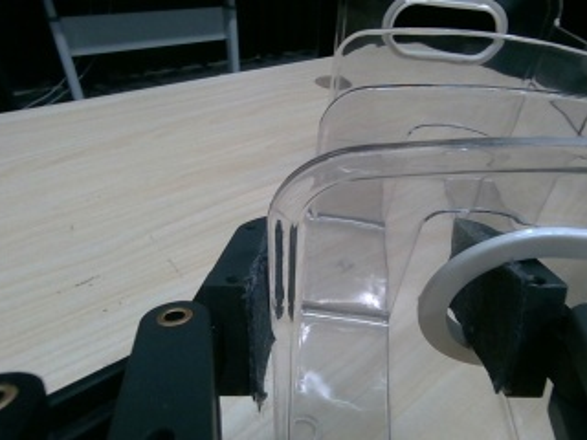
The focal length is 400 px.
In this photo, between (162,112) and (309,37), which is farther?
(309,37)

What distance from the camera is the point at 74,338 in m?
0.21

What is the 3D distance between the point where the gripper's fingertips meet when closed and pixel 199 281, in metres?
0.15

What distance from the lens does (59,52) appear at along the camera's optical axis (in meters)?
1.70

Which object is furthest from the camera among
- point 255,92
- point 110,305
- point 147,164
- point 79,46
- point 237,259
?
point 79,46

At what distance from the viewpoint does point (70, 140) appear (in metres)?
0.36

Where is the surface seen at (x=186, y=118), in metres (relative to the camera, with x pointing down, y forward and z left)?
(-0.099, 0.400, 0.104)

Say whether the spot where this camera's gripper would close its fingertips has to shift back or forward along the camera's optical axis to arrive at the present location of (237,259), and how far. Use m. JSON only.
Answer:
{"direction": "back", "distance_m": 0.031}

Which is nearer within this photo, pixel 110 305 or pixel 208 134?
pixel 110 305

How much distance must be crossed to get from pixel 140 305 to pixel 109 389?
0.16 m

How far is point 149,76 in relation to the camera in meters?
2.22

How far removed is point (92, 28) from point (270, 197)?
1.84 m

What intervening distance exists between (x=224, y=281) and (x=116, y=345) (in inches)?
6.17

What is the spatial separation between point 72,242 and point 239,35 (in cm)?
222.6

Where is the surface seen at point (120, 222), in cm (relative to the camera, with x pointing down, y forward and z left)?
(0.2, 27.6, 11.4)

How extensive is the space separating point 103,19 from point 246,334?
2038mm

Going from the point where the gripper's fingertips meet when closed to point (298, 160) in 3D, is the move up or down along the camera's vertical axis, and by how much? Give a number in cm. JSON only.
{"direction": "up", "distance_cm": 5.8}

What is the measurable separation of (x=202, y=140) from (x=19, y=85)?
6.586 feet

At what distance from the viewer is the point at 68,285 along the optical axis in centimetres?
23.3

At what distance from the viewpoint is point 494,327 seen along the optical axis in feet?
0.25

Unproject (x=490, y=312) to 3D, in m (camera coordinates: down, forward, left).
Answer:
(0.019, 0.078, -0.040)

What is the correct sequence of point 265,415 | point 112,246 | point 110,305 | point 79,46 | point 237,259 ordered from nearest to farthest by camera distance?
point 237,259 < point 265,415 < point 110,305 < point 112,246 < point 79,46

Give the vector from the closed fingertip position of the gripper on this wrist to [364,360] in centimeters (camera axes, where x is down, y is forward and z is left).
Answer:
(6.2, 8.4, -1.5)

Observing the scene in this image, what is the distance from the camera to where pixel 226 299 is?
0.07 meters

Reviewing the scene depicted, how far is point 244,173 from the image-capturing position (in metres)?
0.33

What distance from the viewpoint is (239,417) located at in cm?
17.5

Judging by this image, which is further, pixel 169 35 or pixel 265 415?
pixel 169 35
